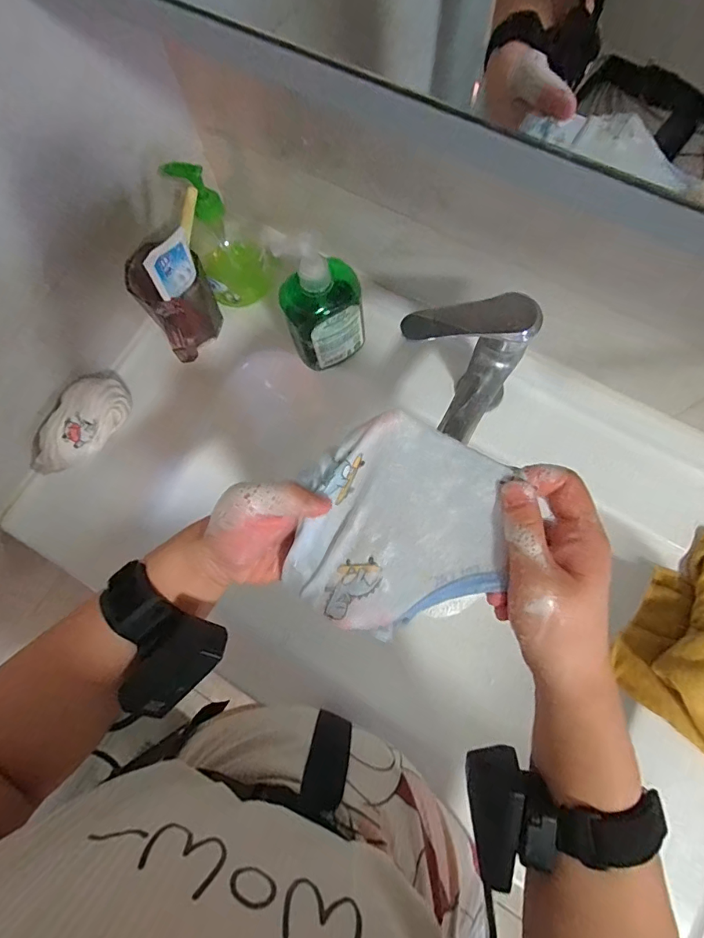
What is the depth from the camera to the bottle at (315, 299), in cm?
47.4
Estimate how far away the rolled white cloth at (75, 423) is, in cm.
51.5
